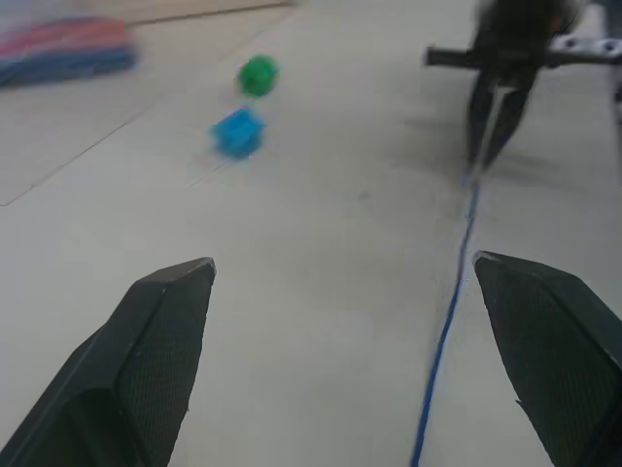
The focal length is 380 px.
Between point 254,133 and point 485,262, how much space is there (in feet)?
0.763

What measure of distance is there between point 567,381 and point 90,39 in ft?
1.661

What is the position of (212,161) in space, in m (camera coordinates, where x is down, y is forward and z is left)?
(-0.056, 0.305, 0.078)

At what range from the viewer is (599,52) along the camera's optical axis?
0.703 feet

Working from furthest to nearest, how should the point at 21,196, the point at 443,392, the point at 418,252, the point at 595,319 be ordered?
the point at 21,196
the point at 418,252
the point at 443,392
the point at 595,319

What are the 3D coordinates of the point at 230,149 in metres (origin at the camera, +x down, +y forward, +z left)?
(-0.064, 0.296, 0.062)

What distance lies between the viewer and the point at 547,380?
0.228ft

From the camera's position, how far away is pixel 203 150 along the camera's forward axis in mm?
318

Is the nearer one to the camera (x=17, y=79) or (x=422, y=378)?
(x=422, y=378)

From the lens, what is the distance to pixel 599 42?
216 mm

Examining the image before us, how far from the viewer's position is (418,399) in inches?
6.39

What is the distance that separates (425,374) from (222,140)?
216mm

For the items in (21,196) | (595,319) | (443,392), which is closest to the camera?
(595,319)

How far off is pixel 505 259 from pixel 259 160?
0.238m

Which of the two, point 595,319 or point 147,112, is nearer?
point 595,319

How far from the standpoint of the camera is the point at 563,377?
0.066 meters

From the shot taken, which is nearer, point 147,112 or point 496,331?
point 496,331

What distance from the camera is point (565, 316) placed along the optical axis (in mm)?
66

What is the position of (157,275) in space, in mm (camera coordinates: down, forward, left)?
(9, 82, 33)

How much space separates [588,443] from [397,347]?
12.2cm

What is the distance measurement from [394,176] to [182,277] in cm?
21.6

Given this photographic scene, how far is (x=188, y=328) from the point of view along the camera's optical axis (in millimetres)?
81

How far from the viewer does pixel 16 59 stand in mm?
391
